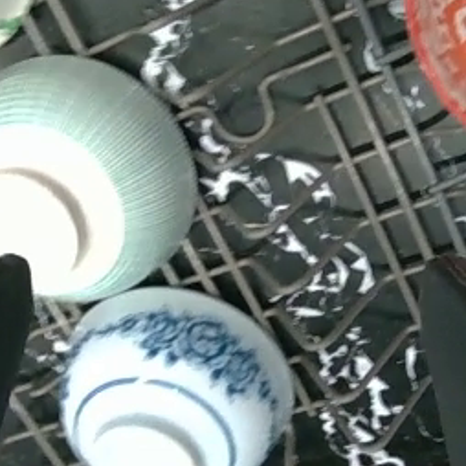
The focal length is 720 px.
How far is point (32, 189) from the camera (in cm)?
26.5
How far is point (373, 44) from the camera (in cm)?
28.3
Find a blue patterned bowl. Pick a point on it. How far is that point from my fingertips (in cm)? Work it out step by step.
Where the fingertips would meet: at (226, 268), depth ≈ 14.9 cm
Blue patterned bowl: at (177, 399), depth ≈ 30.9 cm
Ahead = object depth − fingertip depth = 30.9 − 14.9 = 16.0 cm
Right of the fingertips ≈ -3.0 cm
Down from the fingertips ≈ 7.4 cm
Distance = √(ahead² + right² + down²) = √(16.0² + (-3.0)² + 7.4²) = 17.9 cm
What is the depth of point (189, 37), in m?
0.30
